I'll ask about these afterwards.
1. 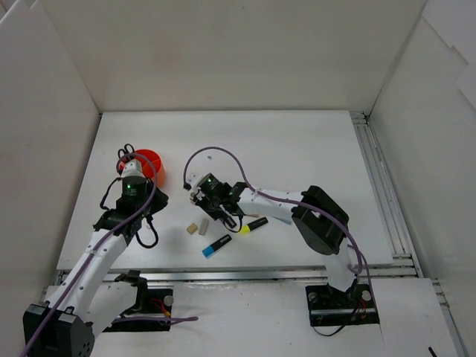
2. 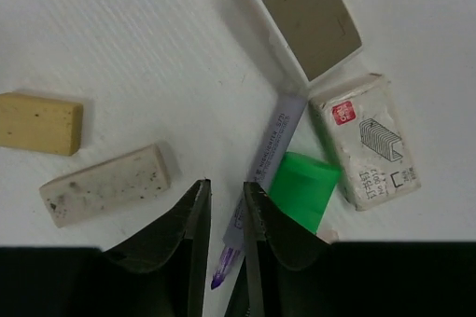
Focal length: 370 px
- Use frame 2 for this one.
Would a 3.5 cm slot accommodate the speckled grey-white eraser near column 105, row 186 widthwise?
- Yes.
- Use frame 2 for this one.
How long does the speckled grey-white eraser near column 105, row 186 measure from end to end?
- 5.9 cm.
